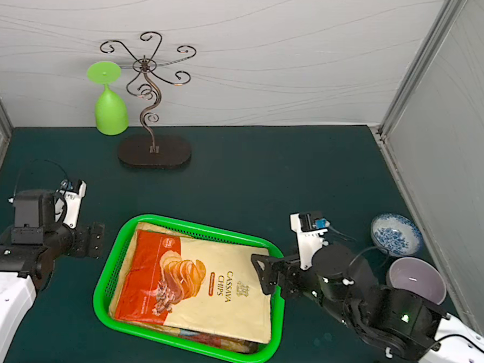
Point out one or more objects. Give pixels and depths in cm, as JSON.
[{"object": "brown Kettle chips bag", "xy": [226, 343], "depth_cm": 78.8}, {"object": "dark metal ornament stand", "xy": [137, 151], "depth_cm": 117.1}, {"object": "small blue patterned bowl", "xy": [397, 235], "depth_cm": 99.3}, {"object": "pink round bowl", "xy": [418, 277], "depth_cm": 90.6}, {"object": "green plastic wine glass", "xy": [112, 122], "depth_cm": 98.8}]
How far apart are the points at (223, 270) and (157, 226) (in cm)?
18.3
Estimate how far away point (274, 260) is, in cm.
64.8
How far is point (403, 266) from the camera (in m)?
0.885
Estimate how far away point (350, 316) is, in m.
0.564
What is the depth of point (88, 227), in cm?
72.9
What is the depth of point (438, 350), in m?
0.490
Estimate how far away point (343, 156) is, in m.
1.192
